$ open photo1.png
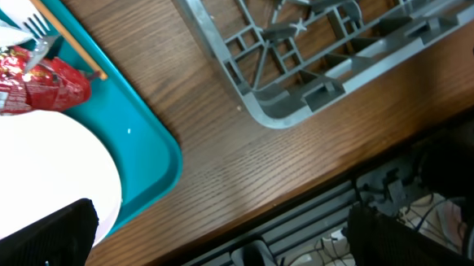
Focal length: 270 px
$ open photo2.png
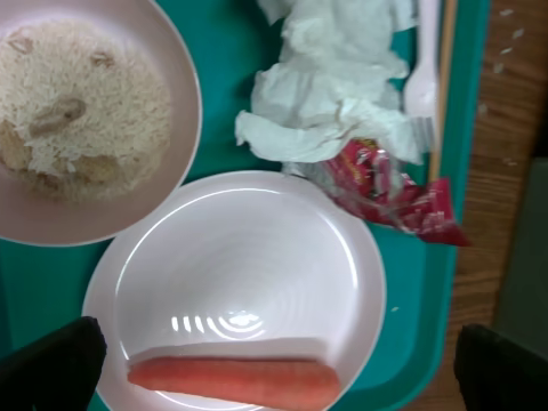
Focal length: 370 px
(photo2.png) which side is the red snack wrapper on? Right.
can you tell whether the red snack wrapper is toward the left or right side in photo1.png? Left.
